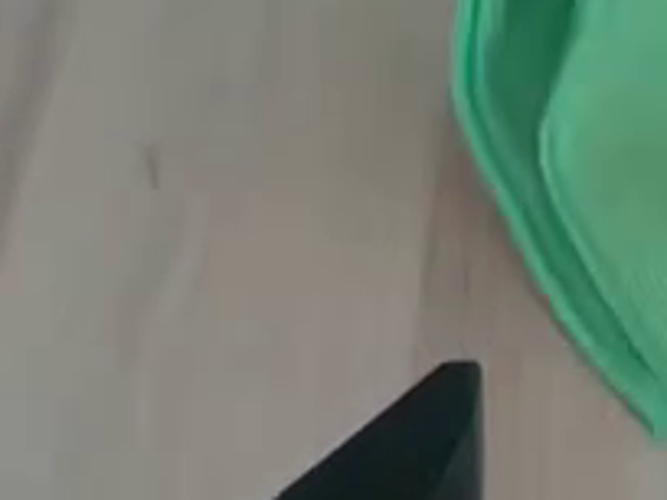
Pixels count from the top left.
<question>How far does the camera sit from the spot at (632, 106)?</question>
<answer>9.6 inches</answer>
<question>From where this photo was taken, how far away is the spot at (109, 403)?</question>
<answer>9.3 inches</answer>
<question>How far into the scene is the spot at (161, 116), counting from the camera?</question>
<answer>10.4 inches</answer>
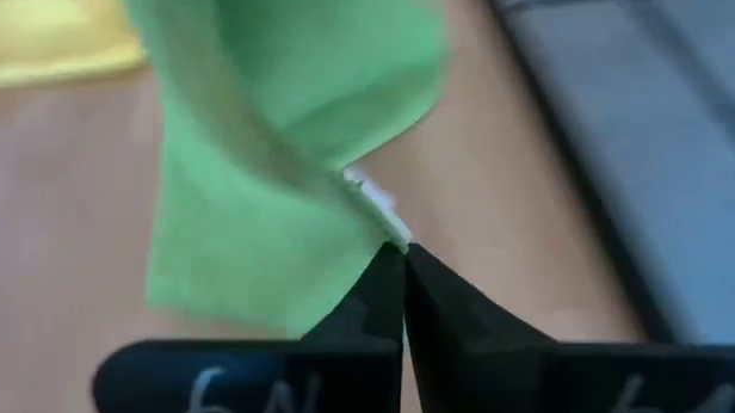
<question>How far does the camera sit from the spot at (122, 203)?</question>
<answer>11.5 inches</answer>
<question>From where this photo was taken, how far away is the spot at (485, 213)?</question>
<answer>11.3 inches</answer>
<question>How far into the scene is the spot at (23, 308), counting from the camera?</question>
<answer>10.1 inches</answer>
